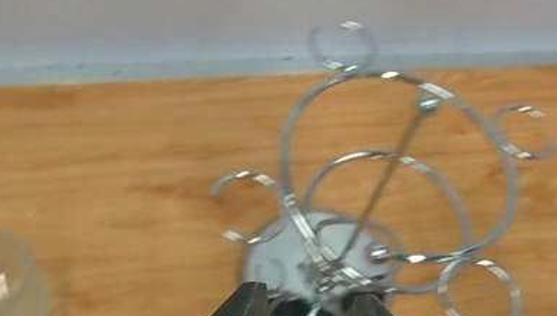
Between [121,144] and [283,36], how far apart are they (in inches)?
8.59

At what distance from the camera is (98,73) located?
2.257ft

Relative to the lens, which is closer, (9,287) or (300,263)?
(9,287)

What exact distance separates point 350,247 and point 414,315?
0.092 m

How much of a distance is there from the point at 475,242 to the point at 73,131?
1.392 feet

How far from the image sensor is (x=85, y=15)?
642mm

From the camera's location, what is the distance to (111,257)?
22.49 inches

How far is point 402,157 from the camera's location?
66.1 centimetres

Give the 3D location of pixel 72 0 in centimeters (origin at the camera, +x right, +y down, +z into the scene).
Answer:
(-19.7, -14.9, 62.3)

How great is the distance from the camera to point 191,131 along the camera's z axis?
0.657 m

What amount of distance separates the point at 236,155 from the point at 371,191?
0.477 ft

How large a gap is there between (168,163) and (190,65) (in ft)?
0.438

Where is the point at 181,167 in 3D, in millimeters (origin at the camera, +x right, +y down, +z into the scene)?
(-97, 11, 632)

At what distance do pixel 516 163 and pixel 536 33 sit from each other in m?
0.194

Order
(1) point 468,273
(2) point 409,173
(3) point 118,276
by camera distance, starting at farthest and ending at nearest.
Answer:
(2) point 409,173 > (1) point 468,273 > (3) point 118,276

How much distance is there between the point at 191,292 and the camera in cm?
56.4

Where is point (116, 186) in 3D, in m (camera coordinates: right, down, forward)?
(-0.156, 0.029, 0.612)

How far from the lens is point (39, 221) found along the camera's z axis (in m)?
0.581

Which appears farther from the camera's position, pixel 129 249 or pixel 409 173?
pixel 409 173

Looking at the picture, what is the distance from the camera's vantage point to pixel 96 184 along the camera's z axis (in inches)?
24.01

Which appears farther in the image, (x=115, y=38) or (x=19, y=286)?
(x=115, y=38)

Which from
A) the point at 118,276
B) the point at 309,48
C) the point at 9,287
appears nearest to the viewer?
the point at 9,287

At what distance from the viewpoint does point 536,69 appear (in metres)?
0.777
